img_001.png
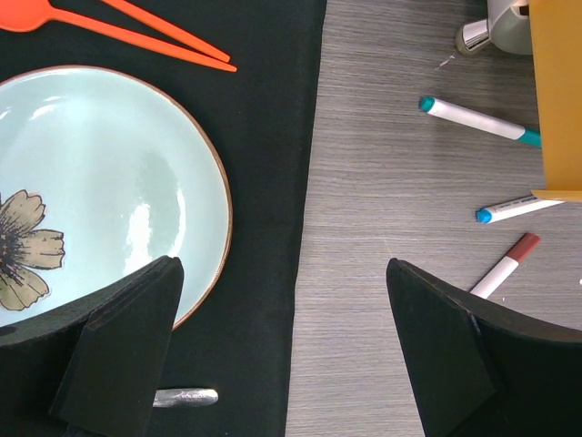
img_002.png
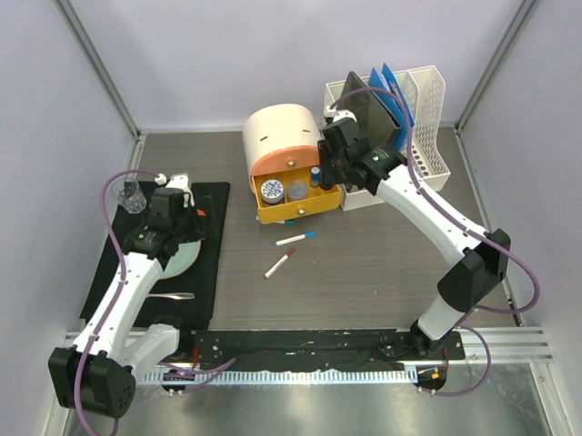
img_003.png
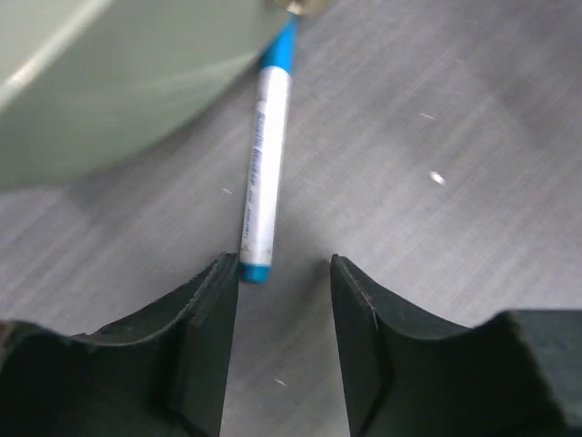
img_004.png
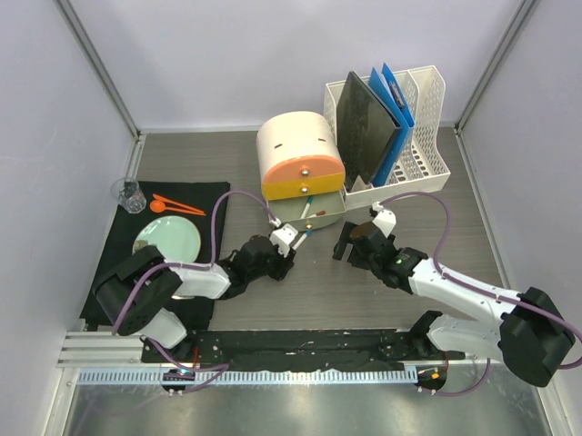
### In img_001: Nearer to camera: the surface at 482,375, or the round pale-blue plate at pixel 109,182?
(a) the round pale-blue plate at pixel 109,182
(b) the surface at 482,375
(b)

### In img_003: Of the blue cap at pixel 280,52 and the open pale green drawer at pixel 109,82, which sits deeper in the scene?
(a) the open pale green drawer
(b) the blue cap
(b)

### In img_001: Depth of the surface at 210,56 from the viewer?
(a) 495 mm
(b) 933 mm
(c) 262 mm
(c)

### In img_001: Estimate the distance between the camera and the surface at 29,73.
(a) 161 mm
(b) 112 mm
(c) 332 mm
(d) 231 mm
(d)

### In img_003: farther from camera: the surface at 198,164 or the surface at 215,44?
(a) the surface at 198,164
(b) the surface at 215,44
(a)

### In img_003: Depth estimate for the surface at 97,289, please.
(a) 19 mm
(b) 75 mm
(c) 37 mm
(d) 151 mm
(d)

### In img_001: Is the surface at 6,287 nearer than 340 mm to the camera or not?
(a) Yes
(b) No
(a)

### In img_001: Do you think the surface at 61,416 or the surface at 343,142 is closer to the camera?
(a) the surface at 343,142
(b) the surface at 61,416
(b)

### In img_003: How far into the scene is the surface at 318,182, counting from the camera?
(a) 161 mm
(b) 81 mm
(a)

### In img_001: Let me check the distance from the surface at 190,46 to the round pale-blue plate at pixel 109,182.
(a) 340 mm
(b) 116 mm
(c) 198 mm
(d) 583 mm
(b)

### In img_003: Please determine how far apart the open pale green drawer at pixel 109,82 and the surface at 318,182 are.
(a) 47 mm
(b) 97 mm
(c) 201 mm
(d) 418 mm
(b)

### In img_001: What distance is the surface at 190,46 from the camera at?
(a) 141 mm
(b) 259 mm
(b)

